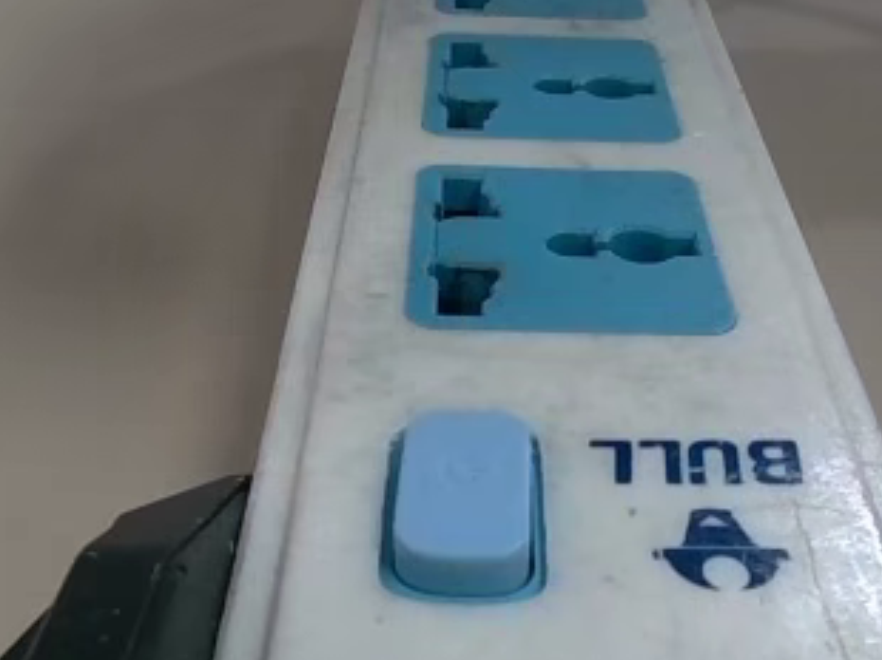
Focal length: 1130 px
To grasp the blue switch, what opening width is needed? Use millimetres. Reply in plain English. The true width of the blue switch is 12mm.
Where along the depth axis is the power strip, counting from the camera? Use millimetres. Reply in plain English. The camera depth at the power strip is 85mm.
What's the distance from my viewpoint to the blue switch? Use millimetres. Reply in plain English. Along the camera's viewing axis, the blue switch is 88mm out.
